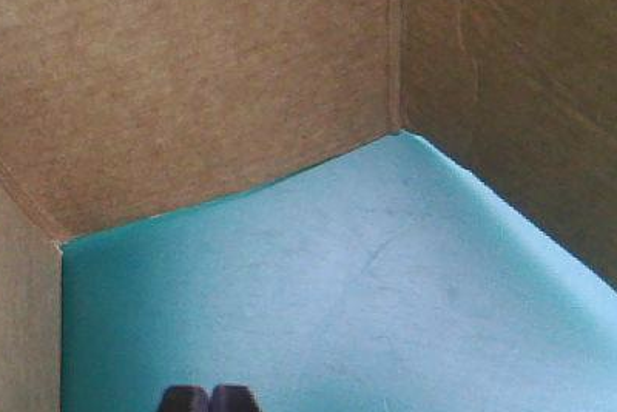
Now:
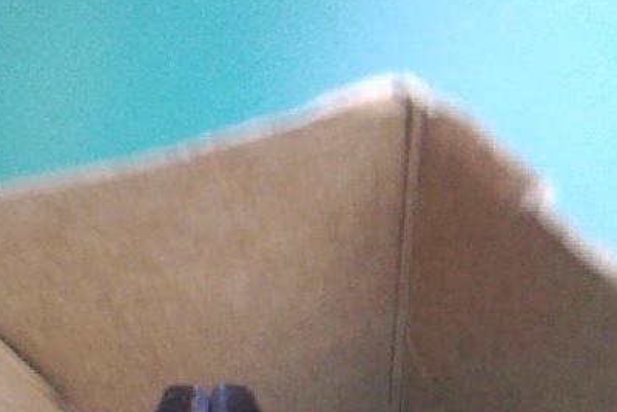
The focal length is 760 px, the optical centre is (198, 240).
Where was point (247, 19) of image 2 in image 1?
out of view
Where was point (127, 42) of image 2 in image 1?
out of view
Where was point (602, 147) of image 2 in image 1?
out of view
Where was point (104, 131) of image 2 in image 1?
out of view
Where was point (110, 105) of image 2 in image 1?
out of view
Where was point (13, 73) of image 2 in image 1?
out of view
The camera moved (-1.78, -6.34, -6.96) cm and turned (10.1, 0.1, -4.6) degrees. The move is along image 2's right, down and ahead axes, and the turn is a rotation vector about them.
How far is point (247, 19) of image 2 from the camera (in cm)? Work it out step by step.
Match in image 1: out of view, so can't triangulate
Depth by eye ≈ 36.8 cm
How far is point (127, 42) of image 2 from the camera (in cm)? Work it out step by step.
Match in image 1: out of view, so can't triangulate
Depth by eye ≈ 37.7 cm
